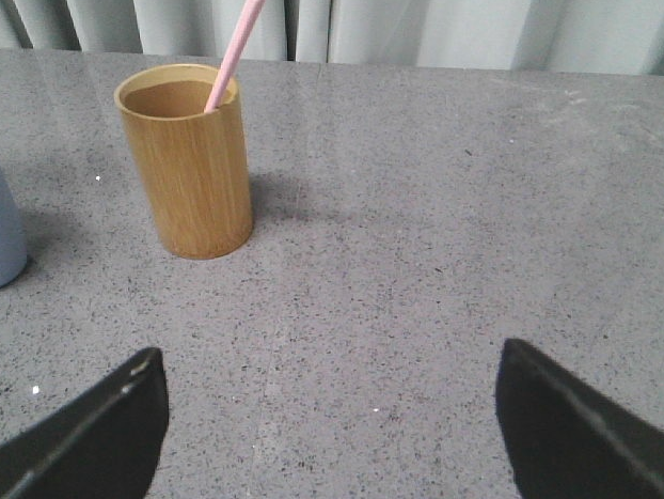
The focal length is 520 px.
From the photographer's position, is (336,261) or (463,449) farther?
(336,261)

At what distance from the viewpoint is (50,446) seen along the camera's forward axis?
2.98 inches

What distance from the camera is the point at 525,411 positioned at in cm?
10.1

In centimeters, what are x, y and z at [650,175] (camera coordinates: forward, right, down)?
(51.6, 31.1, -7.2)

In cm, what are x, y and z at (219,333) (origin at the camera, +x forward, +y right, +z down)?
(37.2, -7.9, 5.9)

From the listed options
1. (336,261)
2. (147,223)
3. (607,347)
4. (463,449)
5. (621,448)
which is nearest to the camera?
(621,448)

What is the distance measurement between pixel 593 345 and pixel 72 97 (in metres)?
0.582

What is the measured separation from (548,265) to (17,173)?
0.484 metres

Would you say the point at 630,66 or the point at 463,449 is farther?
the point at 630,66

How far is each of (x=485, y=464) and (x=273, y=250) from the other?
221 mm

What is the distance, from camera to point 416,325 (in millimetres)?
381

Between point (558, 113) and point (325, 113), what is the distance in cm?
26.4

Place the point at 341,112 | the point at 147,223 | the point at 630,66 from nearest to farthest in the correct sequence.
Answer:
the point at 147,223, the point at 341,112, the point at 630,66

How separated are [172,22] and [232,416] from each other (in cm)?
53.7

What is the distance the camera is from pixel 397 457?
1.024ft

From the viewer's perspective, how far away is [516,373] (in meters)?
0.104

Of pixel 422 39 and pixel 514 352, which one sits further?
pixel 422 39

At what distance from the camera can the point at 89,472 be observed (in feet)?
0.260

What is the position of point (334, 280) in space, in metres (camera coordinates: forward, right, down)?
(0.410, 0.002, 0.024)

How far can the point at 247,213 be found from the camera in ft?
1.398

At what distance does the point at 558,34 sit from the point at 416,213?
37.0 centimetres

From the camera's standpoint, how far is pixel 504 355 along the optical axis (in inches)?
4.36

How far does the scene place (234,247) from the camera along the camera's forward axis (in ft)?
1.404
